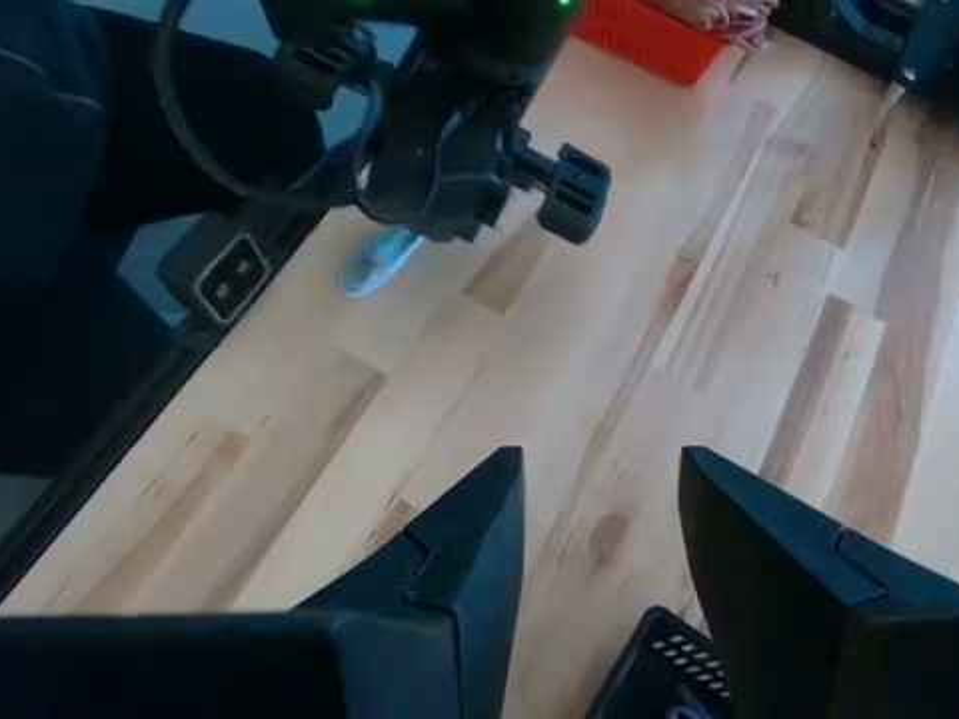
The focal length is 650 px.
Looking at the image, is the black basket located at [668, 672] situated on the gripper's left or right? Tell me briefly. Should be right.
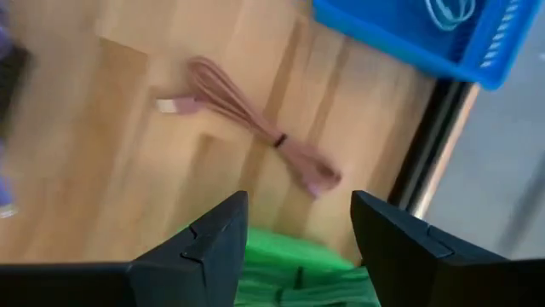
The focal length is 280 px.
Looking at the image, is the blue basket located at [468, 54] situated on the gripper's left or right? Tell me briefly. Should be right.
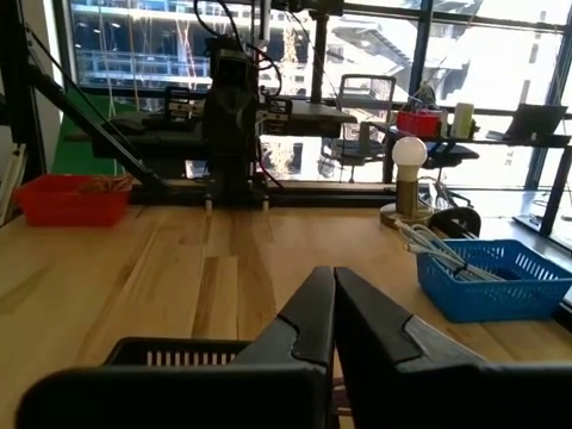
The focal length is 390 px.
Looking at the image, is the blue basket located at [520, 298] situated on the gripper's left or right? Tell me briefly. Should be right.
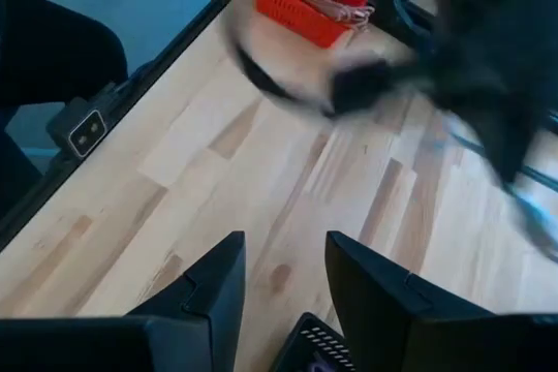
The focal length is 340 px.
Looking at the image, is the black basket located at [315, 345] situated on the gripper's left or right? Tell me briefly. Should be right.
